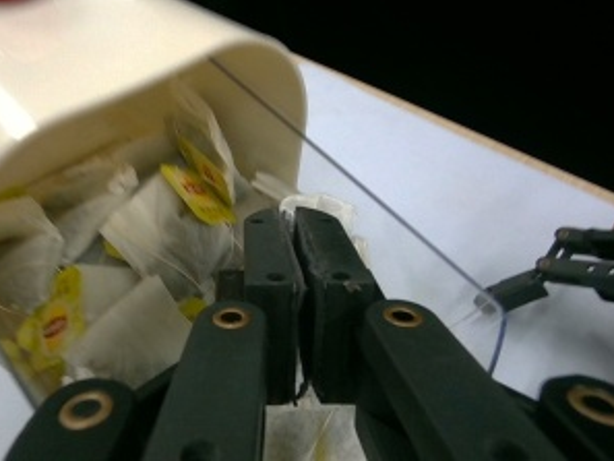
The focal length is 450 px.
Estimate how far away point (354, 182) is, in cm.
39.2
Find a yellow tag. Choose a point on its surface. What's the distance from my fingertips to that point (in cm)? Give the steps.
Where the fingertips would meet: pixel (290, 242), depth ~ 11.4 cm
Yellow tag: pixel (213, 213), depth ~ 17.7 cm
Ahead = object depth - fingertip depth = 17.7 - 11.4 = 6.3 cm
Right of the fingertips ~ -2.5 cm
Down from the fingertips ~ -0.7 cm
Total distance = sqrt(ahead**2 + right**2 + down**2) = sqrt(6.3**2 + (-2.5)**2 + (-0.7)**2) = 6.8 cm
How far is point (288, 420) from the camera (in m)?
0.11
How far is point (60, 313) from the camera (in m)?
0.15
